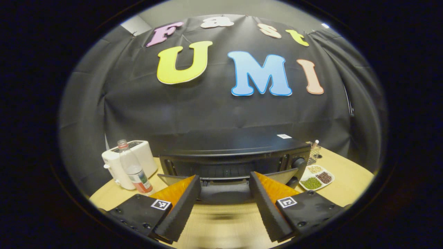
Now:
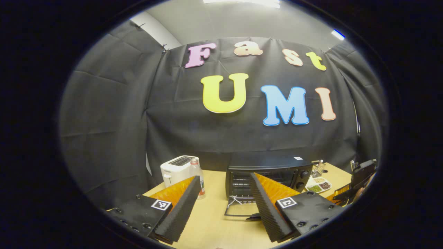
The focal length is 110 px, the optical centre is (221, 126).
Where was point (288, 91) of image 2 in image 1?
[263, 59]
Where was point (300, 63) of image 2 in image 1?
[278, 35]
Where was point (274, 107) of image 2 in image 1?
[245, 73]
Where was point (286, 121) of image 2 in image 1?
[262, 91]
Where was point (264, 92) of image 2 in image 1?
[231, 58]
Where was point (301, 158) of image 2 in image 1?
[288, 136]
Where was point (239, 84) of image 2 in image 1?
[200, 51]
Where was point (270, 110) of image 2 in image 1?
[240, 77]
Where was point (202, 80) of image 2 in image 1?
[159, 54]
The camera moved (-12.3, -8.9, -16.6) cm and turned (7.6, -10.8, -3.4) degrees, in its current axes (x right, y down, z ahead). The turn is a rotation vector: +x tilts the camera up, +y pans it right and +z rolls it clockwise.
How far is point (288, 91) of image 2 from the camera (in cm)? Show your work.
Same point in image 1: (263, 59)
Lens distortion: too large to triangulate
Depth ≈ 69.0 cm
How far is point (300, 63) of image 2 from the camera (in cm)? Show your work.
Same point in image 1: (278, 35)
Lens distortion: too large to triangulate
Depth ≈ 66.3 cm
